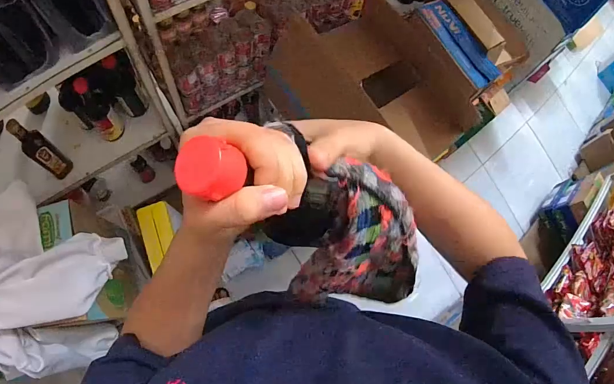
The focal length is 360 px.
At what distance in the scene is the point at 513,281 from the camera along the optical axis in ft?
0.95

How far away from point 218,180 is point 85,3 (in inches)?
18.64

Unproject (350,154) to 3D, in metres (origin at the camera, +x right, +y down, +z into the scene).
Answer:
(0.033, -0.027, 0.264)

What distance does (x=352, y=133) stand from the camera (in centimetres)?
26.1

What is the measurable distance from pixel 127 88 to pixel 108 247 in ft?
1.32

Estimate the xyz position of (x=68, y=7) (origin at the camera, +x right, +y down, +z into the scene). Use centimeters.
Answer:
(-35.7, -28.2, 40.2)

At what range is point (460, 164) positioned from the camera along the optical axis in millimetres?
1510

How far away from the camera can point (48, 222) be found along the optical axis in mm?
563

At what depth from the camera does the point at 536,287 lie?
283 mm

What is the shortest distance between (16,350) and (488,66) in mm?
1268

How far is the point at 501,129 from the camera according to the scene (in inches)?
61.34

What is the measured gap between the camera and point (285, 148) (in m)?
0.20

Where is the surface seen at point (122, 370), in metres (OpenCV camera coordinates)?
(-0.150, 0.155, 0.247)

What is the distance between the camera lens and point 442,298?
0.38 metres

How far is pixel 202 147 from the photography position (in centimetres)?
16.0
